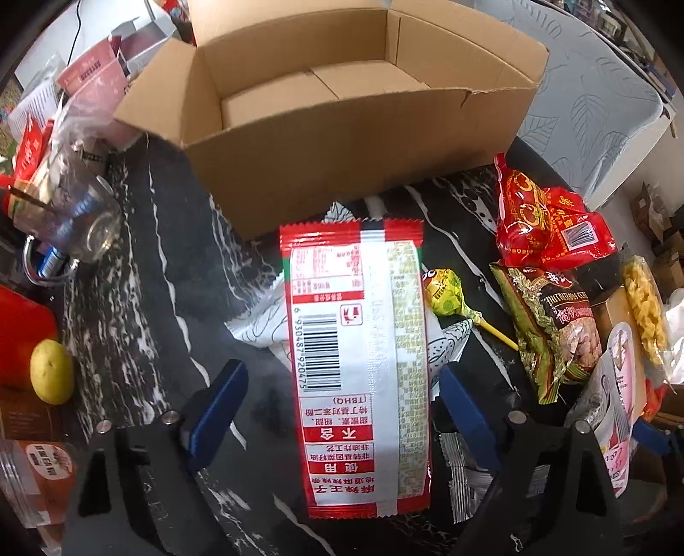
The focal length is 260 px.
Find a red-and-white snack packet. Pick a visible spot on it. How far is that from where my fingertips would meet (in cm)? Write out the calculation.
Where the fingertips would meet: at (340, 358), depth ≈ 13.1 cm
Red-and-white snack packet: at (358, 364), depth ≈ 9.4 cm
Ahead = object depth - fingertip depth = 9.4 - 13.1 = -3.7 cm
Right of the fingertips ≈ 0.7 cm
Down from the fingertips ≈ -0.7 cm
Total distance = √(ahead² + right² + down²) = √((-3.7)² + 0.7² + (-0.7)²) = 3.8 cm
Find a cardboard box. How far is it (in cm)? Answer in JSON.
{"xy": [343, 128], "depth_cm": 10.6}
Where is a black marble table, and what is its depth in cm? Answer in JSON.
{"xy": [148, 279], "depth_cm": 16.3}
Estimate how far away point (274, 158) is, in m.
0.110
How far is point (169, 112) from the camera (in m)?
0.087
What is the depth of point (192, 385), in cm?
13.7
